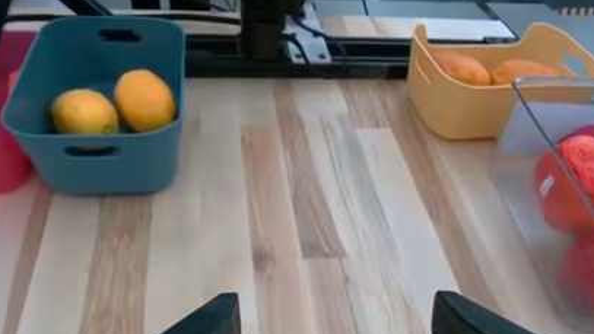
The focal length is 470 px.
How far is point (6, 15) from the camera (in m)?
0.35
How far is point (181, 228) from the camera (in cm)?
42.6
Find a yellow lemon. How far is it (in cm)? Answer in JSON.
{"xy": [143, 92], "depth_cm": 46.4}
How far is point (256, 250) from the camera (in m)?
0.42
